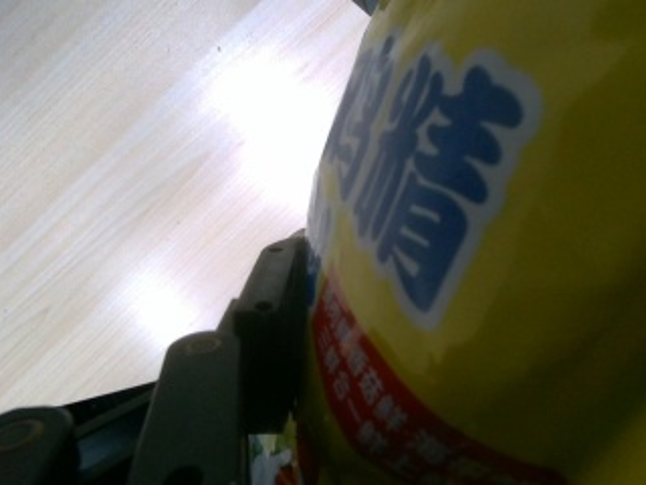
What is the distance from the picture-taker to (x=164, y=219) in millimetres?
286

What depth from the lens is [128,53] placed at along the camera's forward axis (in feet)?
0.659

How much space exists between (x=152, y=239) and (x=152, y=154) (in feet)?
0.221

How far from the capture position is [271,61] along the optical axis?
0.253 meters

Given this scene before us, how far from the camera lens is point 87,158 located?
22.8cm

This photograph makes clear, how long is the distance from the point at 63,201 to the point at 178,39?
0.343 feet

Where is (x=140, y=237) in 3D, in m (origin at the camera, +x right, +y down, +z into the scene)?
(-0.116, -0.003, 0.284)

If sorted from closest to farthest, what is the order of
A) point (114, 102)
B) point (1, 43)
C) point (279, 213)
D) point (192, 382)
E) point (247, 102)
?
point (192, 382), point (1, 43), point (114, 102), point (247, 102), point (279, 213)

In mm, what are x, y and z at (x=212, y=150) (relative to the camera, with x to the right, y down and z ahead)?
(-66, -56, 269)

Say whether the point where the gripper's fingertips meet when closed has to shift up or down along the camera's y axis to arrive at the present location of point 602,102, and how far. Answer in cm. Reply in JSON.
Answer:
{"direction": "up", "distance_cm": 2.1}

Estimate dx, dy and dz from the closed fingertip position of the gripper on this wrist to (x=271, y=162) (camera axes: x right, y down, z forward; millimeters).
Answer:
(-49, -62, 197)

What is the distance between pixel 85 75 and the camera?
0.196 metres

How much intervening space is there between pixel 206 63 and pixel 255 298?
17.9 centimetres

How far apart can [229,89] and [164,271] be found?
146mm

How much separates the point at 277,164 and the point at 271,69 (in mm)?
73

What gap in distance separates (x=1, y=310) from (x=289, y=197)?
199 mm

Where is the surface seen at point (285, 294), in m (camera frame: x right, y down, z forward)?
(-0.008, 0.011, 0.092)

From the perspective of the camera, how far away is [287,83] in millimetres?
270

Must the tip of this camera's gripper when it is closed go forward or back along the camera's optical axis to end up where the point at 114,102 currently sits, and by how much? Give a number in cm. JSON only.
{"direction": "forward", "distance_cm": 10.2}

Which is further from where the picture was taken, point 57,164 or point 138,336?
point 138,336

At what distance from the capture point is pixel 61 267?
26.6 cm

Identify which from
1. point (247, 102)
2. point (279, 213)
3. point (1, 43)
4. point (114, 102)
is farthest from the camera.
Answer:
point (279, 213)

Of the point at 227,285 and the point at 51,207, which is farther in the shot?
the point at 227,285

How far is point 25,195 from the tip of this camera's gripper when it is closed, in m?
0.197

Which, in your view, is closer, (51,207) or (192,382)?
(192,382)

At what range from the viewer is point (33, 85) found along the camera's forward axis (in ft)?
0.604

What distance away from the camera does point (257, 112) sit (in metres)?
0.270
